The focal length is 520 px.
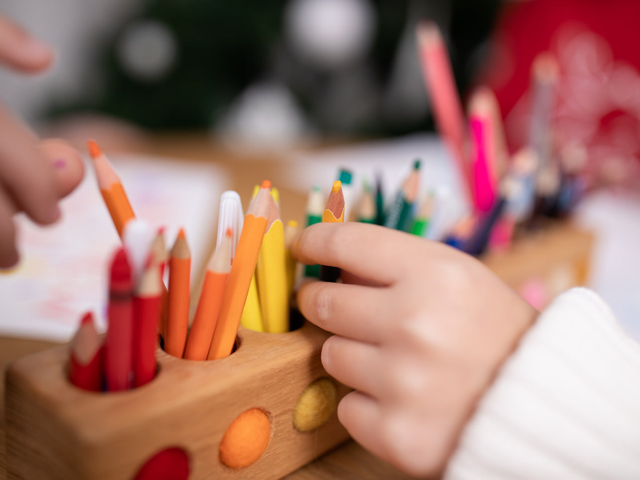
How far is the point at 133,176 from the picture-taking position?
0.73 metres

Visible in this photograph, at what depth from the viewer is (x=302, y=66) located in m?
1.31

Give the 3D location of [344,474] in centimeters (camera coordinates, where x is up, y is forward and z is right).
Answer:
(-12, 25, 1)

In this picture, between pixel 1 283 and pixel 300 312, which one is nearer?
pixel 300 312

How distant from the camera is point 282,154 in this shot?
933mm

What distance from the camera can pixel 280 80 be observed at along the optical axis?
50.2 inches

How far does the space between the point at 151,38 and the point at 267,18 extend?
281mm

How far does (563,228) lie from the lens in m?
0.49

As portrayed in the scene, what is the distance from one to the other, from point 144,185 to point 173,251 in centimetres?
52

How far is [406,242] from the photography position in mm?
220

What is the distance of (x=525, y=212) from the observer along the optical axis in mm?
463

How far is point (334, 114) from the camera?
142 cm

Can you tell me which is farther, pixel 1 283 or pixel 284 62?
pixel 284 62

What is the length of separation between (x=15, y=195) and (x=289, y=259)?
4.9 inches

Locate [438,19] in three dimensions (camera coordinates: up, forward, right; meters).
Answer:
(0.53, 1.24, 0.29)

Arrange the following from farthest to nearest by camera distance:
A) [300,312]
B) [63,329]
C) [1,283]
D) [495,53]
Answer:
[495,53]
[1,283]
[63,329]
[300,312]

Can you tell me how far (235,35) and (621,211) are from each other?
856mm

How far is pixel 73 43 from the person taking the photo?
1.84m

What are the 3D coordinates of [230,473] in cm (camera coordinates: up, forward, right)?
(-10, 22, -4)

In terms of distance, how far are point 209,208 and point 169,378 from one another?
40 centimetres

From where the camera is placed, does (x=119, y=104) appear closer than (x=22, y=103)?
Yes

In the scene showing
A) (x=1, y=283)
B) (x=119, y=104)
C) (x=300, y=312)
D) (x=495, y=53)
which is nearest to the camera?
(x=300, y=312)

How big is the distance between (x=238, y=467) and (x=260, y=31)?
3.56 feet
